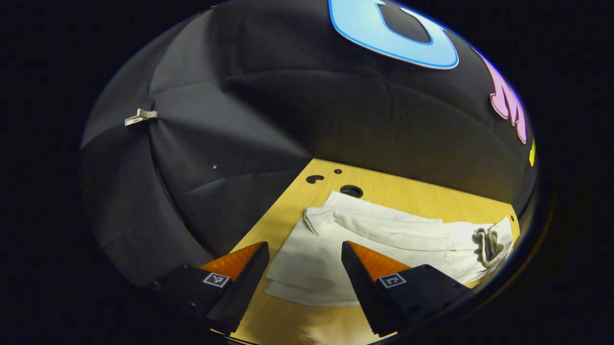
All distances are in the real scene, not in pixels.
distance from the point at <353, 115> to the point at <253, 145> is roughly 29 cm
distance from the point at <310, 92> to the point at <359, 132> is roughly 16 cm
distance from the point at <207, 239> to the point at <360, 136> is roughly 62 cm
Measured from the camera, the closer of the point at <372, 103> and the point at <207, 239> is the point at <372, 103>.
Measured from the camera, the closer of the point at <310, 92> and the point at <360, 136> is the point at <310, 92>.
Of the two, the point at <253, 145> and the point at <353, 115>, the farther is the point at <253, 145>.
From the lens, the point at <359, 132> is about 34 cm away.
